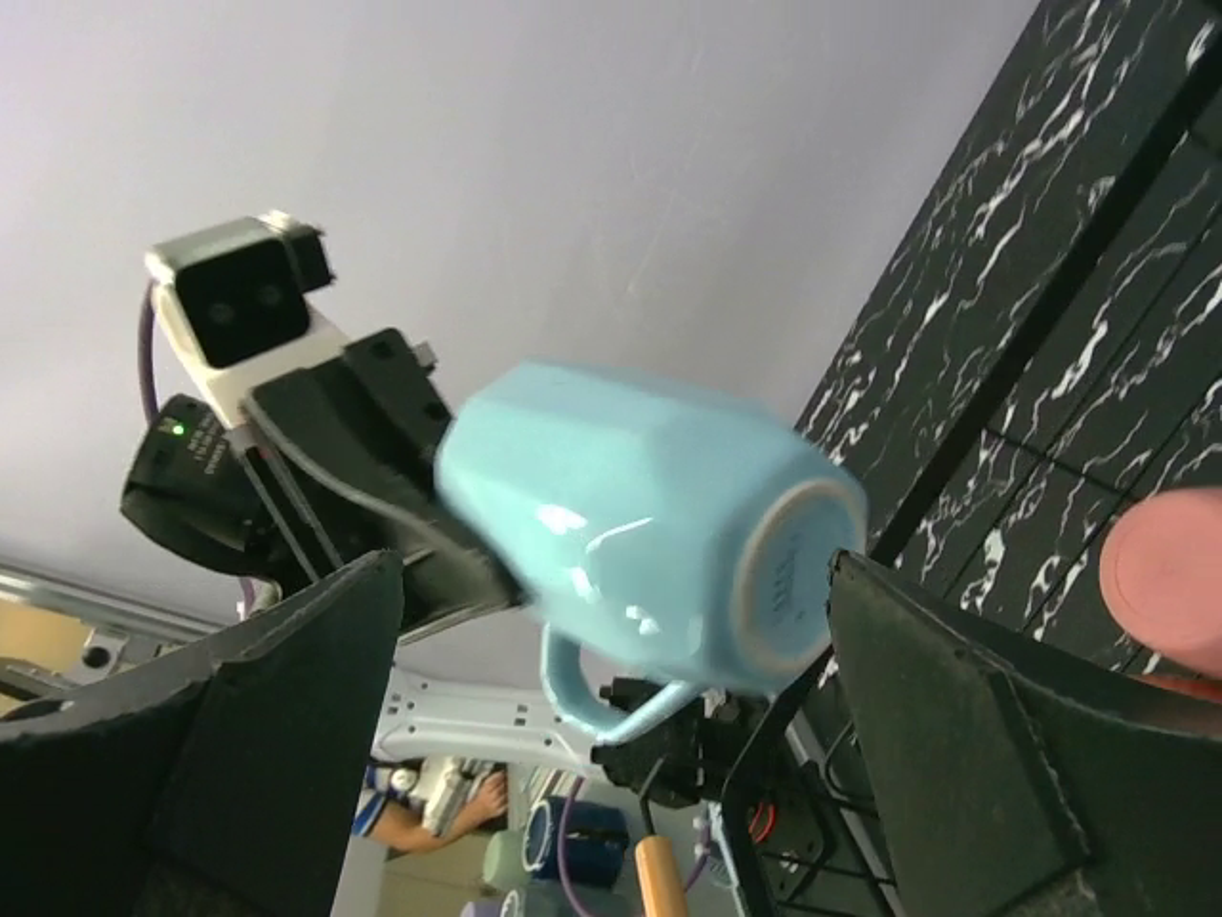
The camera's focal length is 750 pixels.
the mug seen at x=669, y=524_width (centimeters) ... 7.8
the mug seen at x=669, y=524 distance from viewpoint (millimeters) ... 161
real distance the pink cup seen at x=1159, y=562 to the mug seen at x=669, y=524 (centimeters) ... 18.7
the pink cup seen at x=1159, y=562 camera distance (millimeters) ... 242
